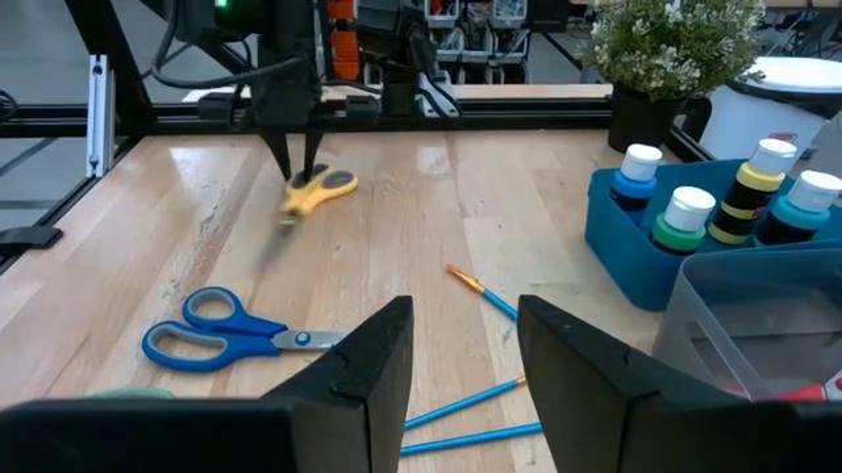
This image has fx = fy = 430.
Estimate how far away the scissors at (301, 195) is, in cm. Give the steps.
Actual size ~ 9.3 cm
Edges: (277, 209), (345, 171)
Apparent size = sqrt((345 - 277)**2 + (209 - 171)**2) = 78 px
Distance from the camera = focal length * actual size / apparent size = 430 * 9.3 / 78 = 51.3 cm
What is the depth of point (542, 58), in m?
3.311
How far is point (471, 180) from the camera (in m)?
0.506
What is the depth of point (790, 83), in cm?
149.9
